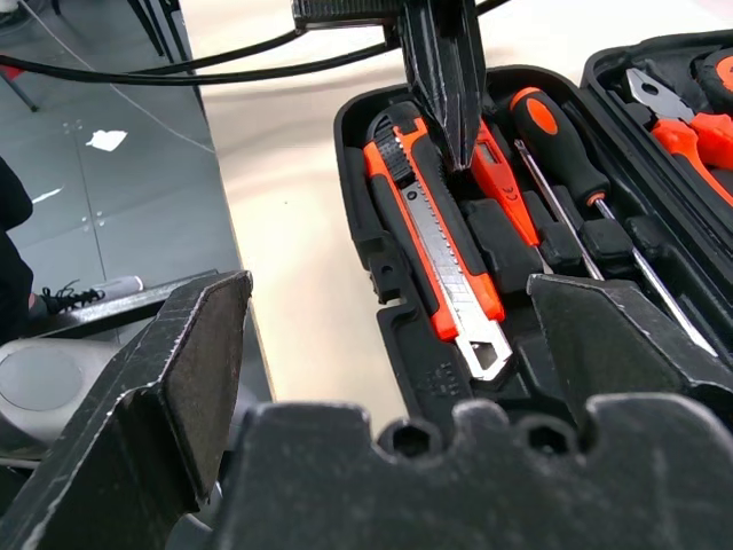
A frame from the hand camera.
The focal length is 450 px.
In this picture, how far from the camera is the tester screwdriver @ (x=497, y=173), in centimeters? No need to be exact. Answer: Looks like 22 centimeters.
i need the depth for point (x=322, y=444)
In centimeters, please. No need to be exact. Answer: It's roughly 5 centimeters from the lens.
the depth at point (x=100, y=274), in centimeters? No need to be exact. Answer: It's roughly 106 centimeters from the lens.
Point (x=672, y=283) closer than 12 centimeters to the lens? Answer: No.
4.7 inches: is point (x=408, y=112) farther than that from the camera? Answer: Yes.
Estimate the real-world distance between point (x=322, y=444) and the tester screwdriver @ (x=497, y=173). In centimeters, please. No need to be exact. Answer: 20 centimeters
